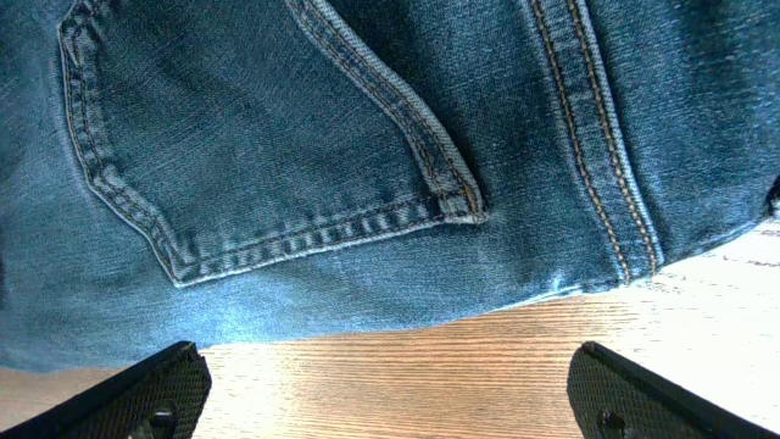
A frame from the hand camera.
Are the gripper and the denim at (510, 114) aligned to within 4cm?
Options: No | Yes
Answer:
No
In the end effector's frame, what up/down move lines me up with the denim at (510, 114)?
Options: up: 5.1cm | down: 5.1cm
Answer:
up: 5.1cm
